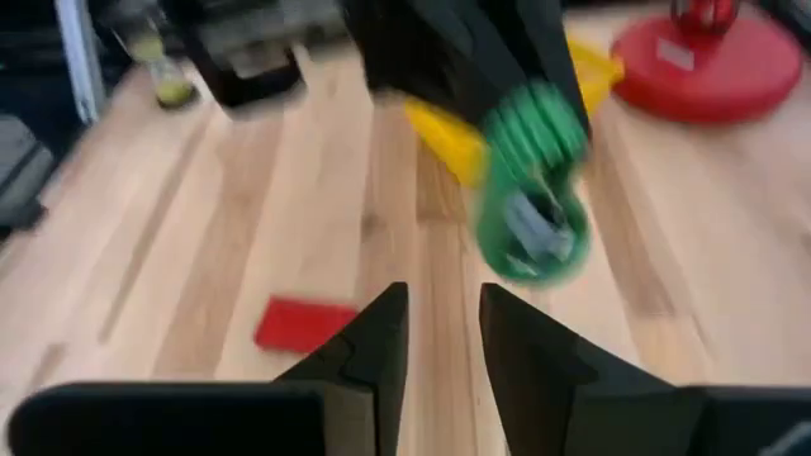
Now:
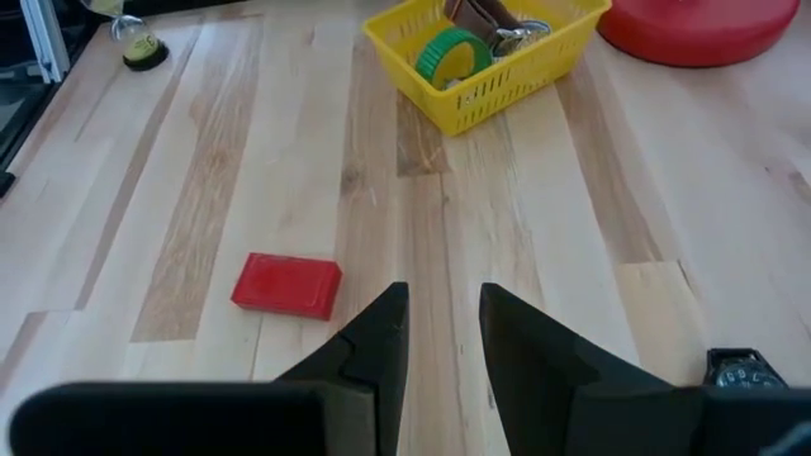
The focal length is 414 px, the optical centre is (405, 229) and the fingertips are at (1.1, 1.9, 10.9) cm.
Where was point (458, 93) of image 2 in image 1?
[477, 143]
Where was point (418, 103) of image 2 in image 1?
[439, 152]
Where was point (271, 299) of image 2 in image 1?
[290, 340]
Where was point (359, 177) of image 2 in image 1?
[379, 225]
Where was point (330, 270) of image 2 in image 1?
[348, 314]
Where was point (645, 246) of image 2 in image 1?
[659, 298]
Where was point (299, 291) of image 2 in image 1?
[318, 333]
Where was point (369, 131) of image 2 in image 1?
[389, 178]
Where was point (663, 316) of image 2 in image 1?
[677, 368]
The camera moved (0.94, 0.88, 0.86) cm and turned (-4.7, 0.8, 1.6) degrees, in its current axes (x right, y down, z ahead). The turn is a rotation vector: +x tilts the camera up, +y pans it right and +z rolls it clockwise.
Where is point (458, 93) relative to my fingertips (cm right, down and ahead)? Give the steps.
Same point in image 1: (477, 143)
Lens distortion: small
Without the rotation = (477, 143) rotated by (4.7, -0.8, -1.6) degrees = (470, 105)
Shift in x = 470 − 458 = 12 px
Pixels from centre = 470 − 405 = 65 px
Depth = (focal length × move right − pixels from centre × move ahead) / shift = (414 × 0.94 − 65 × 0.86) / 12 = (389.16 − 55.9) / 12 = 333.26 / 12 = 27.8 cm
Right of the camera = (x − centre x) × depth / focal length = (458 − 405) × 27.8 / 414 = 3.6 cm
Down from the camera = (y − centre y) × depth / focal length = (93 − 229) × 27.8 / 414 = -9.1 cm
Offset = (right, down, depth) − fingertips = (3.6, -9.1, 27.8) − (1.1, 1.9, 10.9) = (2.5, -11.0, 16.9) cm
Would the fingertips close on that exact spot? no
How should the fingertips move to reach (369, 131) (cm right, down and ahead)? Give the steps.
Same point in image 1: (389, 178)
Lens distortion: small
Without the rotation = (389, 178) rotated by (4.7, -0.8, -1.6) degrees = (381, 144)
Shift in y = 144 − 131 = 13 px
Pixels from centre = 144 − 229 = -85 px
Depth = (focal length × move down − pixels from centre × move ahead) / shift = (414 × 0.88 − (-85) × 0.86) / 13 = (364.32 − (-73.1)) / 13 = 437.42 / 13 = 33.6 cm
Right of the camera = (x − centre x) × depth / focal length = (369 − 405) × 33.6 / 414 = -2.9 cm
Down from the camera = (y − centre y) × depth / focal length = (131 − 229) × 33.6 / 414 = -8.0 cm
Offset = (right, down, depth) − fingertips = (-2.9, -8.0, 33.6) − (1.1, 1.9, 10.9) = (-4.0, -9.9, 22.7) cm
Would the fingertips close on that exact spot? no
